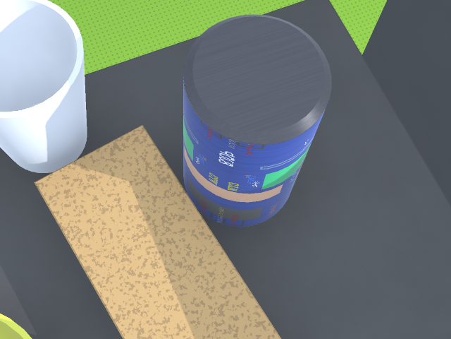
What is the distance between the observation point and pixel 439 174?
0.553 m

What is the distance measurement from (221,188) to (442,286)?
0.485 ft

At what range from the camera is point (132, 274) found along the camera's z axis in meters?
0.345

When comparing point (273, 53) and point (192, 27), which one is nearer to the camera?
point (273, 53)

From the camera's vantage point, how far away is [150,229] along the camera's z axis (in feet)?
1.165

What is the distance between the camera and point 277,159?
0.300m

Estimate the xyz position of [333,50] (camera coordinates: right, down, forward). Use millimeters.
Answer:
(72, -79, 441)

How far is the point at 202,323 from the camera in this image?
0.337m

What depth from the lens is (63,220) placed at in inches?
13.95

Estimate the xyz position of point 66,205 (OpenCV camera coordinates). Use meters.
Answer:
(-0.086, 0.020, 0.358)

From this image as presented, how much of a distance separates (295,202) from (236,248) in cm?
4.6

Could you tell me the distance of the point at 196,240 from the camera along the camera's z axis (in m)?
0.354

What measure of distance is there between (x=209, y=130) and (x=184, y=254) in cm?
9.2

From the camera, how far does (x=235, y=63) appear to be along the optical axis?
0.290 m

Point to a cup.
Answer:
[34,78]

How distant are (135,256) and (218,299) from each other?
4.9 centimetres

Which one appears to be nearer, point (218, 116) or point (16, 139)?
point (218, 116)

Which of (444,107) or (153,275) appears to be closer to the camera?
(153,275)
